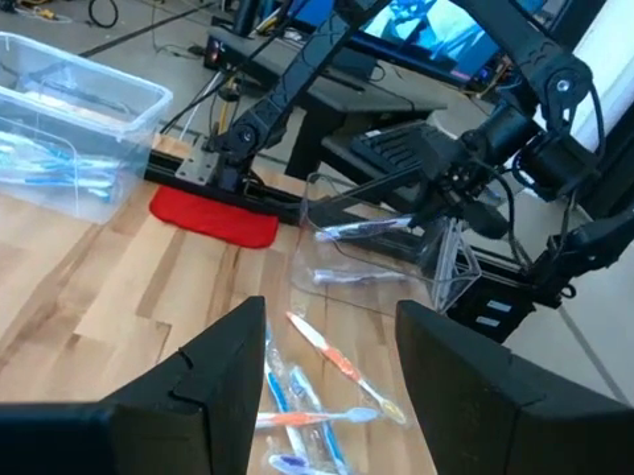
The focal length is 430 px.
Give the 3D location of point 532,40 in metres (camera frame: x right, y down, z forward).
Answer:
(0.245, -0.225, 0.500)

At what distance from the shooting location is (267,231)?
2.190 ft

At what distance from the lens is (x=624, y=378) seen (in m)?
2.350

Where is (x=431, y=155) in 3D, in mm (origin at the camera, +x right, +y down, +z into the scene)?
(145, -105, 555)

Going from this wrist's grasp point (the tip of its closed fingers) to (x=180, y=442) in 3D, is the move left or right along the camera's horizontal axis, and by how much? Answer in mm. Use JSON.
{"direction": "left", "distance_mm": 20}

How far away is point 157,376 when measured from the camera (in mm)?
65

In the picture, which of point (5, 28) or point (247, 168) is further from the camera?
point (5, 28)

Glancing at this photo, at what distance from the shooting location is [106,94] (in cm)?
59.8

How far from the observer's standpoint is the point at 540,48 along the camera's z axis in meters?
0.500

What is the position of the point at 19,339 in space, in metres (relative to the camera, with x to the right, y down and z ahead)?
(-0.276, 0.095, 0.378)

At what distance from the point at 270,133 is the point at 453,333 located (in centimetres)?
58.3

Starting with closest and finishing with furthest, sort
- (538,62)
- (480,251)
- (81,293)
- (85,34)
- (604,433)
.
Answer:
(604,433) → (81,293) → (538,62) → (480,251) → (85,34)

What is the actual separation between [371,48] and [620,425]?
1.090m

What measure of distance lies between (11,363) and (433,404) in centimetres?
40.7

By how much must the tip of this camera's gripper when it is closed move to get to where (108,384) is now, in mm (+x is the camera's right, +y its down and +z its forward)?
(-194, 114, 267)

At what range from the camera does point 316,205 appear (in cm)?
68.7

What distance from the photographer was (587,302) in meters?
2.940

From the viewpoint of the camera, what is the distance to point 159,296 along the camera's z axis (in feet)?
1.589

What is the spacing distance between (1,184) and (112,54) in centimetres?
334.7

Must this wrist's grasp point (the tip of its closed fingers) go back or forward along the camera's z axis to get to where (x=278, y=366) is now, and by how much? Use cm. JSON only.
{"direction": "forward", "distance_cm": 35.4}

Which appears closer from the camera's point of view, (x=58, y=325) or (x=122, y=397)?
(x=122, y=397)

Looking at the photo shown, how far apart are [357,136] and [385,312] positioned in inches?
16.90

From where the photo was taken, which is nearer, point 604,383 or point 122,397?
point 122,397

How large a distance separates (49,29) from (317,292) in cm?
387.6

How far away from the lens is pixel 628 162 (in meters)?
3.888

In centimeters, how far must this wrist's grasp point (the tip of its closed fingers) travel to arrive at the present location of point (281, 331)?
41.5

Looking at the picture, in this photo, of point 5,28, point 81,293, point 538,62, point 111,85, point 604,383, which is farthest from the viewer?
point 5,28
